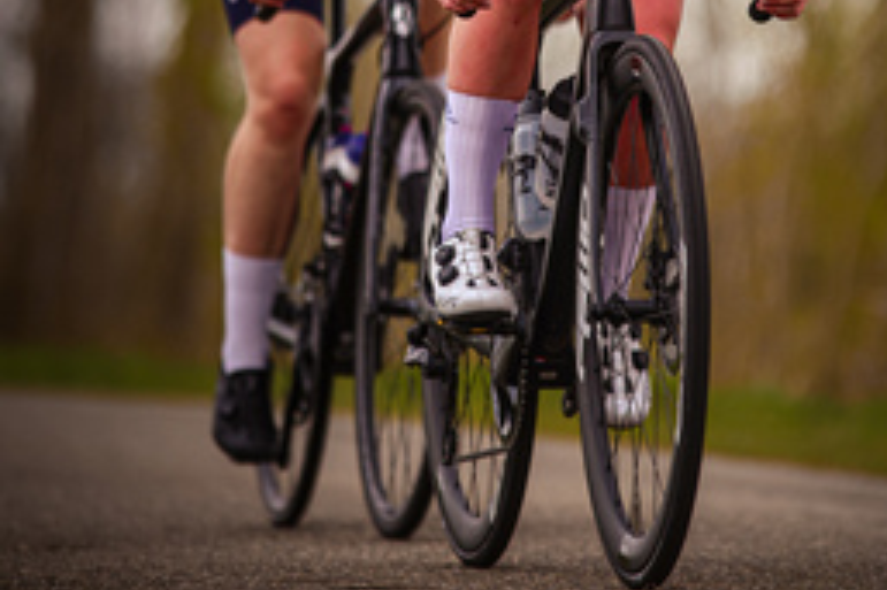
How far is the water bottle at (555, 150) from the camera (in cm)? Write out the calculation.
Endpoints: (561, 80), (543, 207)
Physical size ≈ 24.7 cm
Size in the image = √((561 - 543)² + (207 - 80)²) = 128 px
Focal length ≈ 4380 px
Distance from the camera = focal length · physical size / size in the image = 4380 · 24.7 / 128 = 845.2 cm
